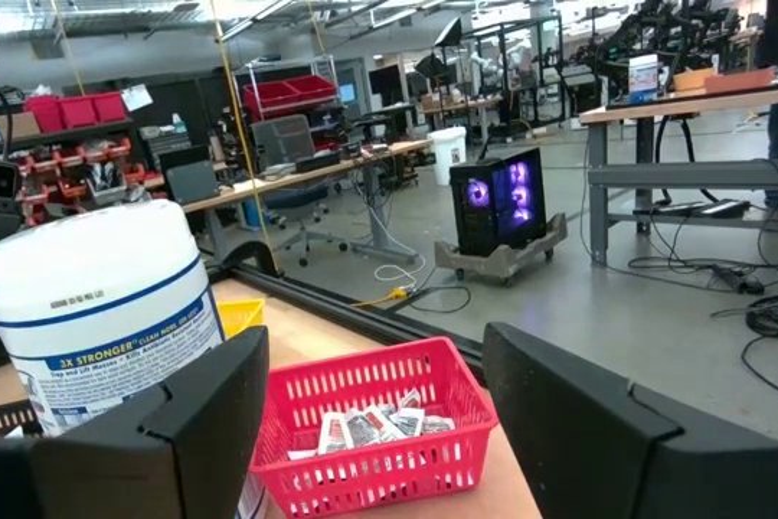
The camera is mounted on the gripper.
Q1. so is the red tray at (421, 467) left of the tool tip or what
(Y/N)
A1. N

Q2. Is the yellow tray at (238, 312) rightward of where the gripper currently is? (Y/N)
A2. N

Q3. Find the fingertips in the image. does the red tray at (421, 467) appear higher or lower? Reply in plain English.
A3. In the image, the red tray at (421, 467) appears lower than the fingertips.

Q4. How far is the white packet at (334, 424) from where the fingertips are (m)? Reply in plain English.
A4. The distance separating the white packet at (334, 424) from the fingertips is 0.25 m.

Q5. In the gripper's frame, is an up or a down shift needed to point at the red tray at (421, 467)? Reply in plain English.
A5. For pointing at the red tray at (421, 467), the required vertical shift in the end effector's frame is down.

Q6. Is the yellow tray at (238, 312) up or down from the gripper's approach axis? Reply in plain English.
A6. To aim directly at the yellow tray at (238, 312), the end effector must shift, in its own frame, down.

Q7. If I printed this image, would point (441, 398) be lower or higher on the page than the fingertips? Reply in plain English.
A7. Point (441, 398) is lower in the image.

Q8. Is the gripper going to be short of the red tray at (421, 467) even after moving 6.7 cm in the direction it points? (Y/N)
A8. Y

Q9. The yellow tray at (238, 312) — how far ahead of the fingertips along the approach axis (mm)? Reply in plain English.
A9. To be level with the yellow tray at (238, 312), the gripper must still advance 384 mm.

